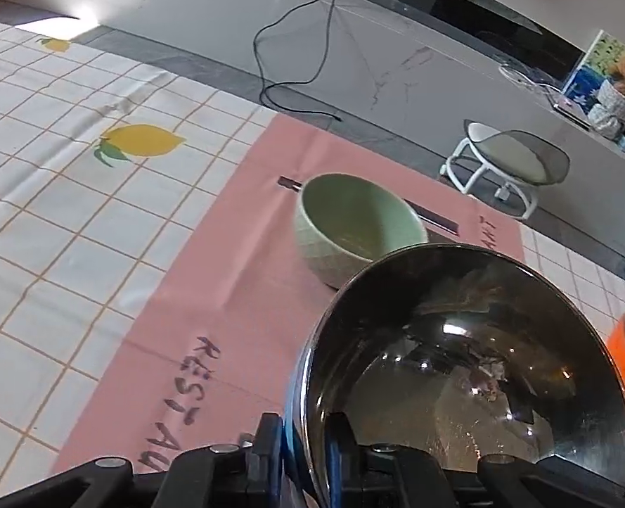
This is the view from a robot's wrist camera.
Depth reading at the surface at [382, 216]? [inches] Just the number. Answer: 16
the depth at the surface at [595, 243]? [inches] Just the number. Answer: 61
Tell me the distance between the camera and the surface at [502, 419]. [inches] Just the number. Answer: 7
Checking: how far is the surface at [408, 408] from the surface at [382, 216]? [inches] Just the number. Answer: 9
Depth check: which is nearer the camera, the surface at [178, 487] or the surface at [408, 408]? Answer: surface at [178, 487]
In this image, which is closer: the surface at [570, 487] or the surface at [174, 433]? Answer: surface at [570, 487]
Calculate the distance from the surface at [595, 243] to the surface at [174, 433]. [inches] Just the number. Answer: 64
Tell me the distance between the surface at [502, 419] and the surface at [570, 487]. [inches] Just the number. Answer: 4
